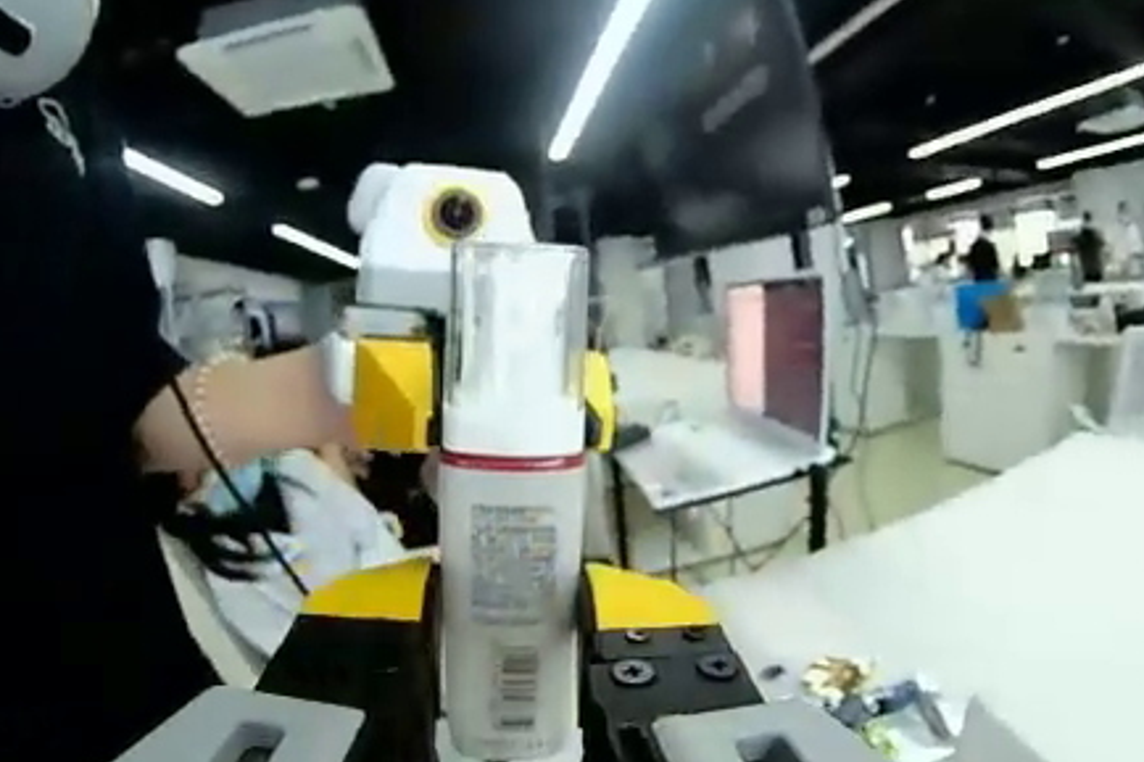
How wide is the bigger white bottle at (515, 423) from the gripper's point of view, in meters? 0.028
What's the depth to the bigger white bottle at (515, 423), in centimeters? 10.4
